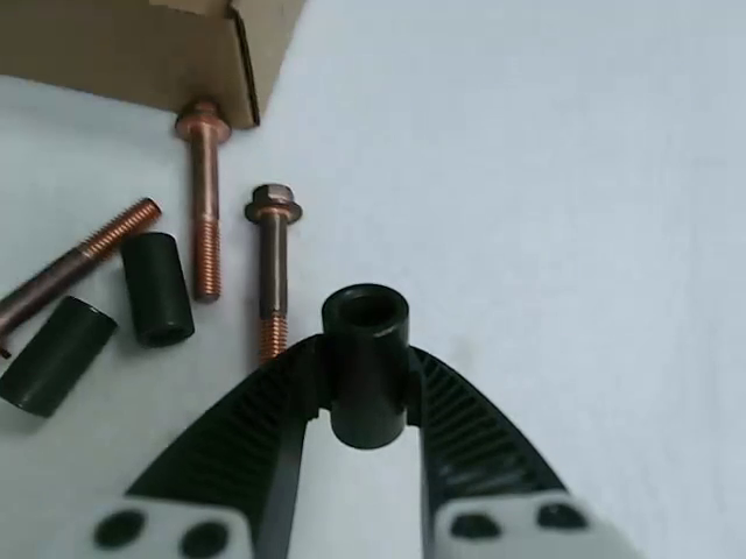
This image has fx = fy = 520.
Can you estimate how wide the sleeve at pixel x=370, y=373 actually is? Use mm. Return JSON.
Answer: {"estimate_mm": 22}
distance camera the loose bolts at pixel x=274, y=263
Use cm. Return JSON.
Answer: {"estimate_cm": 18.2}
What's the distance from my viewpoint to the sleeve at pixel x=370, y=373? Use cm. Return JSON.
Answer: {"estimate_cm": 11.8}
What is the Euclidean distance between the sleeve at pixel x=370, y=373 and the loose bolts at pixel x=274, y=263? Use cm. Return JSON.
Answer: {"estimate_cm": 7.8}
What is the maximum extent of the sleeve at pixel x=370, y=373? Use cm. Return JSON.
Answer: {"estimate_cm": 4.2}
